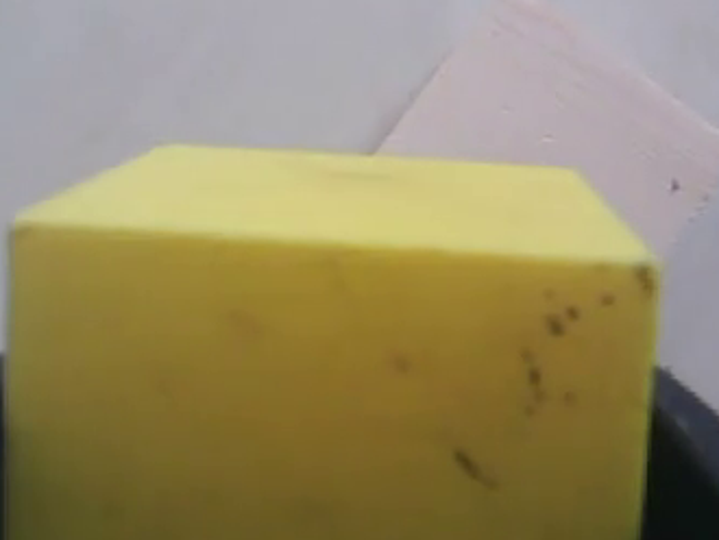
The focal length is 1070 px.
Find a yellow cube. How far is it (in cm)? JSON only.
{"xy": [325, 397], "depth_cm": 9.4}
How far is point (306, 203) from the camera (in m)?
0.112
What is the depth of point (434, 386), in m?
0.093
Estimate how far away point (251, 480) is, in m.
0.096
